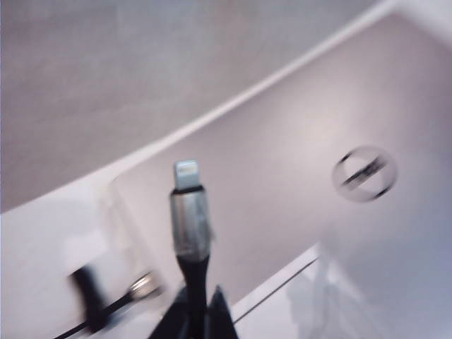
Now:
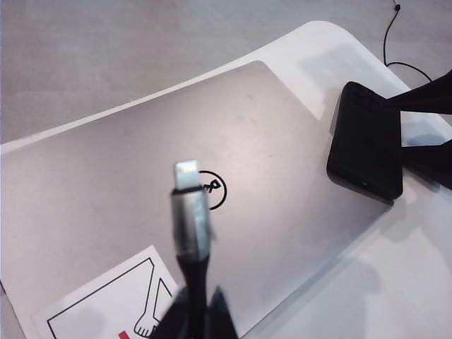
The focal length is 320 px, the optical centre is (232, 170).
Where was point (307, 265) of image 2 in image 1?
out of view
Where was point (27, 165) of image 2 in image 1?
[171, 166]
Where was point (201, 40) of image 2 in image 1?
[280, 25]
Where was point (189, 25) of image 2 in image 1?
[265, 12]
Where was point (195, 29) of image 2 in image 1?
[272, 15]
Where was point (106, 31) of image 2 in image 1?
[188, 36]
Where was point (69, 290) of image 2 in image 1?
[238, 297]
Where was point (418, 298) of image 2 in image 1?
out of view
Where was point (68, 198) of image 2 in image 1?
[217, 196]
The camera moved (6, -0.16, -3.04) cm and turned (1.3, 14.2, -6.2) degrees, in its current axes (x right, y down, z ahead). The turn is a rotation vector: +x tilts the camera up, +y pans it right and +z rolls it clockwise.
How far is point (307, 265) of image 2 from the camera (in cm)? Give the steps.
In image 1: out of view, so can't triangulate
Depth by eye ≈ 27.7 cm
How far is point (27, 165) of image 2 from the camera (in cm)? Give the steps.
In image 1: (171, 166)
Lens distortion: small
Corrected for the turn = (171, 166) rotated by (-1.3, -14.2, 6.2) degrees = (84, 162)
Disparity in x = 84 - 27 = 57 px
Pixels from centre = 84 - 232 = -148 px
Depth = (focal length * move right - pixels from centre * move ahead) / disparity = (320 * 6 - (-148) * (-3.04)) / 57 = (1920 - 449.92) / 57 = 1470.08 / 57 = 25.8 cm
